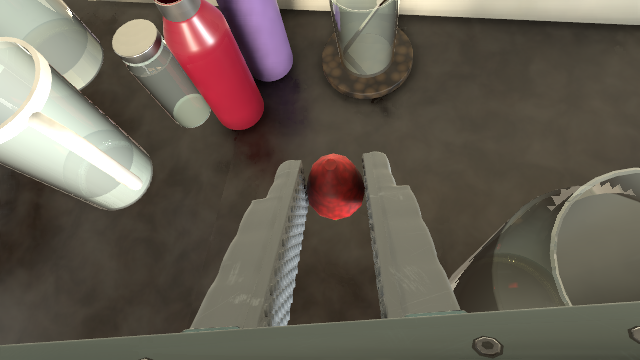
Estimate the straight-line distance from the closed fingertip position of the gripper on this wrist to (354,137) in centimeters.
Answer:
39.5

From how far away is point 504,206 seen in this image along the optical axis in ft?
1.751

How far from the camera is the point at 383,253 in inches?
4.64

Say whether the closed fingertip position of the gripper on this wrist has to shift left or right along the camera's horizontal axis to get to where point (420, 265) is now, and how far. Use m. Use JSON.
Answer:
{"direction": "right", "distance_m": 0.019}

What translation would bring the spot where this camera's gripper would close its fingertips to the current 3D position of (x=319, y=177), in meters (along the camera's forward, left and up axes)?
(-0.018, 0.007, 0.001)

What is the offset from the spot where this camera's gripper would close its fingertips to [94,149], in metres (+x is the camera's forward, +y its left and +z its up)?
(0.204, 0.227, 0.029)

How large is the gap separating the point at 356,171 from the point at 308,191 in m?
0.026

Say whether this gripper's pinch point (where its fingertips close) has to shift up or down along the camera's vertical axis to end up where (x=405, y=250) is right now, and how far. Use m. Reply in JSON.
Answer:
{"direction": "down", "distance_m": 0.020}

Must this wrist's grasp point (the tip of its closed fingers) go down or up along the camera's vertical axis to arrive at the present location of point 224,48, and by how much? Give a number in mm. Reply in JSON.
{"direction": "up", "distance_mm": 148}

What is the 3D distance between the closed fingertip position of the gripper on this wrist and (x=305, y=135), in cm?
40.6

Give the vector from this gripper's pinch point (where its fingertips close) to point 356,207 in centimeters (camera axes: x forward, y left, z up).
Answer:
(-0.6, -1.0, -1.4)

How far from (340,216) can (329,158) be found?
0.030 m

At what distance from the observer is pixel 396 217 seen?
0.135 m

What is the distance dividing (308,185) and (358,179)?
0.024 metres

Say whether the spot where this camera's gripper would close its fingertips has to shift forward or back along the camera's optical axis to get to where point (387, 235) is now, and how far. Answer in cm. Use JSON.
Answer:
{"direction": "back", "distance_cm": 8.3}

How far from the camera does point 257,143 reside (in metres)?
0.613

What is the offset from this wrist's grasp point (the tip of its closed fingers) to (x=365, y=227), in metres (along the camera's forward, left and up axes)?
(0.339, -0.052, -0.062)

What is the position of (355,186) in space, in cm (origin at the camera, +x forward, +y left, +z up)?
(19.4, -1.6, -0.3)

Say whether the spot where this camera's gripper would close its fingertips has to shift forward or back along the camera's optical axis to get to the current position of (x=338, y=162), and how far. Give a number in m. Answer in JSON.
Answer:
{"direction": "back", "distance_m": 0.020}

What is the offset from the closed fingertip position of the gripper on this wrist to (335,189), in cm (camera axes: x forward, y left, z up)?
(-1.9, 0.0, -0.5)
